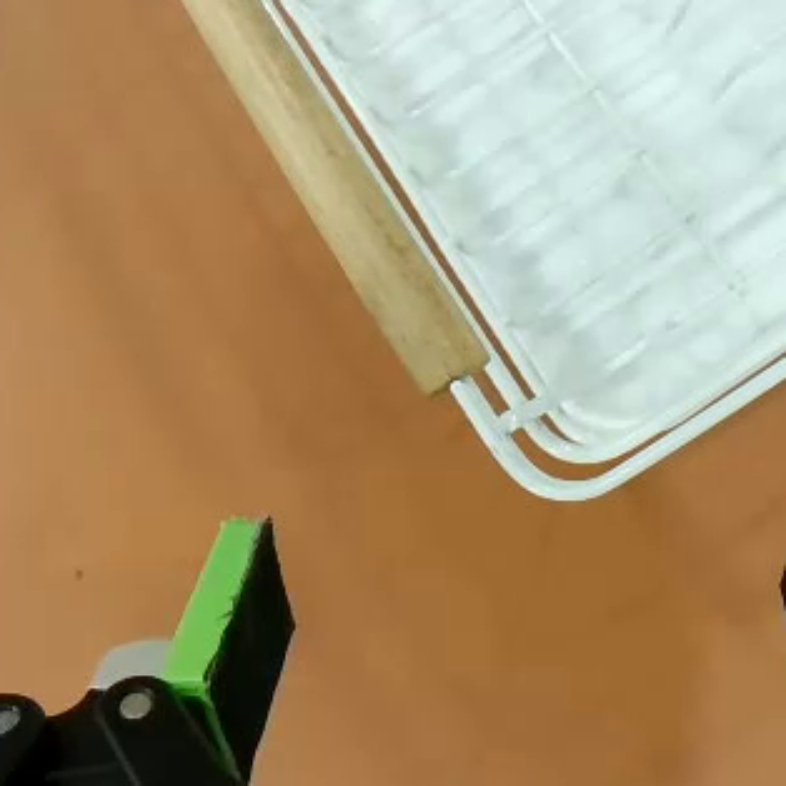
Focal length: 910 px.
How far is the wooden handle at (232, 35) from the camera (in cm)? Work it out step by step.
Physical size ≈ 1.4 cm
Edges: (210, 49), (268, 13)
Apparent size = sqrt((268 - 210)^2 + (49 - 13)^2) = 68 px
Distance from the camera = focal length * physical size / apparent size = 910 * 1.4 / 68 = 18.7 cm
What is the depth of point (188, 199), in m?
0.321
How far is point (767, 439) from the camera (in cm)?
28.7
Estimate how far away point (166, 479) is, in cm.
31.1
